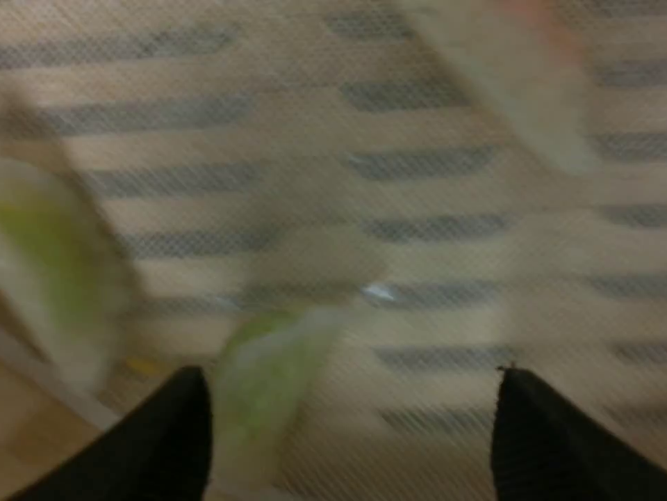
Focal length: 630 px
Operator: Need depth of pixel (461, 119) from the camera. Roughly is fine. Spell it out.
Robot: twelve centimetres
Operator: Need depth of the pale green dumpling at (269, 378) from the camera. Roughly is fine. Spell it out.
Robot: thirteen centimetres
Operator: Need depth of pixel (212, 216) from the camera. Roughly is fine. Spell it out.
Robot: thirteen centimetres
